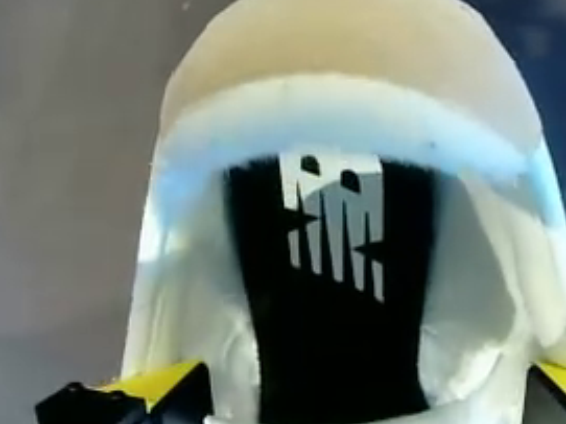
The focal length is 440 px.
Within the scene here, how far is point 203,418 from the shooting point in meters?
0.10

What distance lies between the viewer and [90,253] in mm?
190

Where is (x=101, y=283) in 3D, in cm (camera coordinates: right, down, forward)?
(-8.7, 3.3, 19.4)

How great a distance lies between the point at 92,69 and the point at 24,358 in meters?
0.17

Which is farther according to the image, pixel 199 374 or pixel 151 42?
pixel 151 42

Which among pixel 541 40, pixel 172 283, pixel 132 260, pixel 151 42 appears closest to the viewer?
pixel 172 283

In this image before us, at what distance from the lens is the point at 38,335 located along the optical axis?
8.32 inches

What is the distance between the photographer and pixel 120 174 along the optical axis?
6.96 inches

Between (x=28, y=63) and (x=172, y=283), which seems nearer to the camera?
(x=172, y=283)

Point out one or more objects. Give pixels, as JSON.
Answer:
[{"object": "shoe", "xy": [341, 95]}, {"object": "dark insole", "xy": [322, 301]}]

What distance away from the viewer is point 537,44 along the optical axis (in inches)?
5.43

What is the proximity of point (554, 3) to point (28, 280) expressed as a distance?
273mm

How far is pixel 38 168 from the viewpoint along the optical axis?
0.18 metres

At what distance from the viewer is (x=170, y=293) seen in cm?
9.9

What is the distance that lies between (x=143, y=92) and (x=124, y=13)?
34 millimetres

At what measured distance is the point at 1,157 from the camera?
0.18 metres

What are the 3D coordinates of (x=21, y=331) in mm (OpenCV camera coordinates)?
(-152, 66, 213)

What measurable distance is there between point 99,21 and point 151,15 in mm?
25
